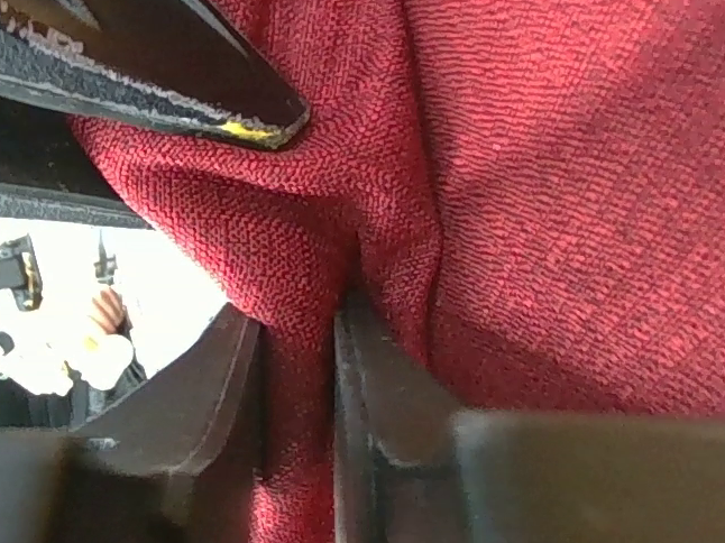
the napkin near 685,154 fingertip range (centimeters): 8.7
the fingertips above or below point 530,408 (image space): above
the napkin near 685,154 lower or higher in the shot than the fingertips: higher
